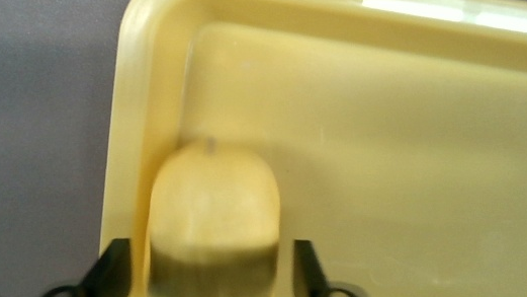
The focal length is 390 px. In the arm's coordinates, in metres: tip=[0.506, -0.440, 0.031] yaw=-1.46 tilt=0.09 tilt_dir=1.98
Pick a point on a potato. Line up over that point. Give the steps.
Potato: pixel (212, 248)
Where the gripper would land: (212, 274)
Offset right in the image ≈ 0.002 m
Offset up in the image ≈ 0.015 m
Image right, in the arm's axes = (cos(yaw), sin(yaw)) = (cos(-1.46), sin(-1.46)) = (0.111, -0.994)
Image up, in the arm's axes = (-sin(yaw), cos(yaw)) = (0.994, 0.111)
Move = offset right × image right + offset up × image up = 0.002 × (0.111, -0.994) + 0.015 × (0.994, 0.111) = (0.015, 0.000) m
New position = tip + move = (0.506, -0.440) + (0.015, 0.000) = (0.521, -0.440) m
Length of the move = √(0.015² + 0.000²) = 0.015 m
Lined up to begin with (within 0.02 m)? 0.015 < 0.02, so yes
